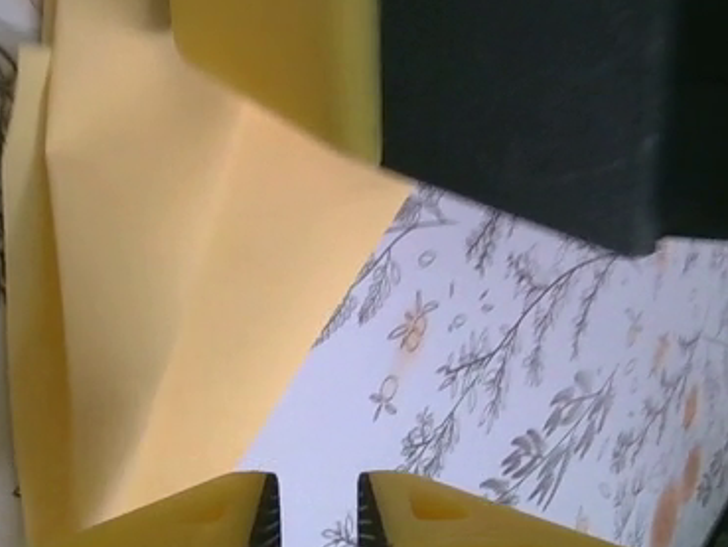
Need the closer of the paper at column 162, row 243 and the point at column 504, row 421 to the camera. The paper at column 162, row 243
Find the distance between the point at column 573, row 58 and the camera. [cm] 8.2 centimetres
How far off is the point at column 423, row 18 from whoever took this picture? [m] 0.083 metres
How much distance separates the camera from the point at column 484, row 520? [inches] 3.1 inches
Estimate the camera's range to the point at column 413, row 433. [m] 0.185 metres
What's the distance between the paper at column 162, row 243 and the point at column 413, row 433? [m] 0.090 metres
